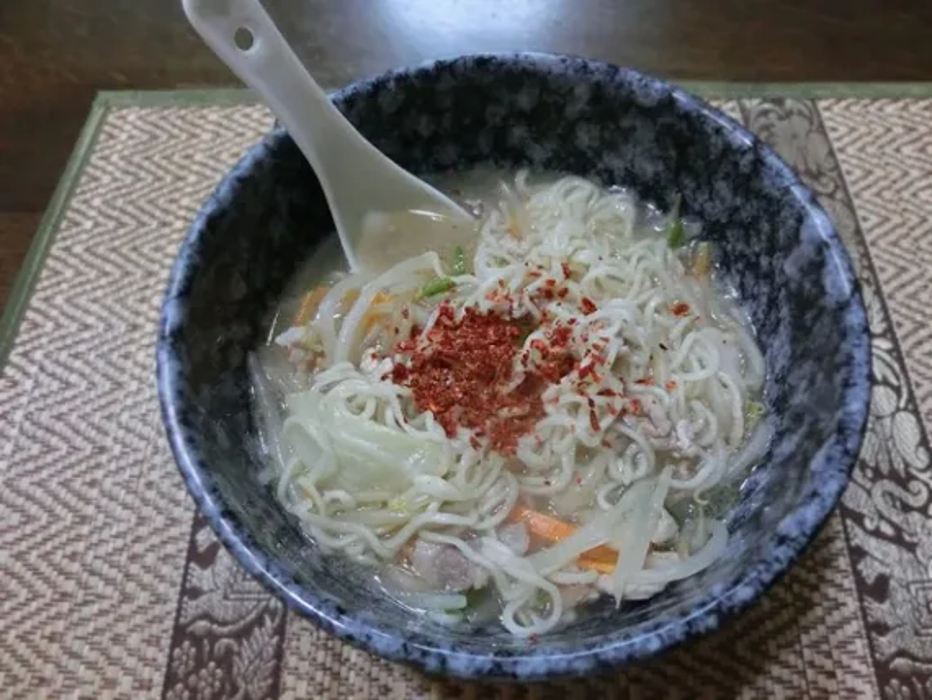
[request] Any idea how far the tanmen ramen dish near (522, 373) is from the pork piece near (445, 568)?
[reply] 61 millimetres
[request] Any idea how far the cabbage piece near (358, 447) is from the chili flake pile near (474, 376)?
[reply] 39 millimetres
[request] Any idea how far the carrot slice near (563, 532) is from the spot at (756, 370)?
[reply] 79 millimetres
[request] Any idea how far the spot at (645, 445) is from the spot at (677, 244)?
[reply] 80 millimetres
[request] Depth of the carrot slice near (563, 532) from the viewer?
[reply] 366 millimetres
